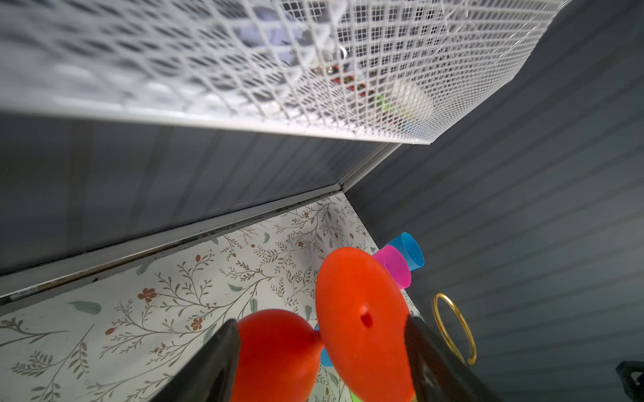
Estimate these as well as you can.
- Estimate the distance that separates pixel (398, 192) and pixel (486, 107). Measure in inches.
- 12.7in
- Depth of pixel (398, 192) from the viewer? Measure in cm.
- 77.0cm
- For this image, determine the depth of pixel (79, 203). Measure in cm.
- 23.1cm
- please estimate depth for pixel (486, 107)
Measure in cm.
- 60.2cm
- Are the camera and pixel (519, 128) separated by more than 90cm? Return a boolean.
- false
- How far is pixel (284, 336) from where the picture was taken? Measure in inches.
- 6.0in
